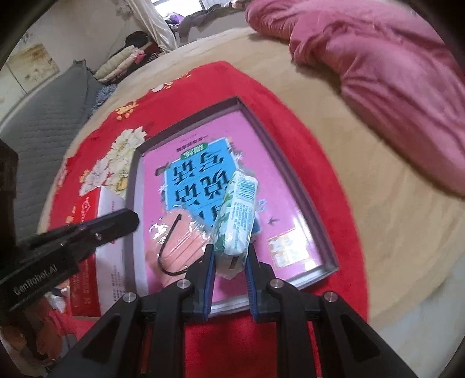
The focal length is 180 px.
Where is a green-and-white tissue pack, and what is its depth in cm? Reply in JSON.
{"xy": [237, 215], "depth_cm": 12.3}
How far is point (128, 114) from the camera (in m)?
0.483
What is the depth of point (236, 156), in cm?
24.5
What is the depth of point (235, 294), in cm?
16.3
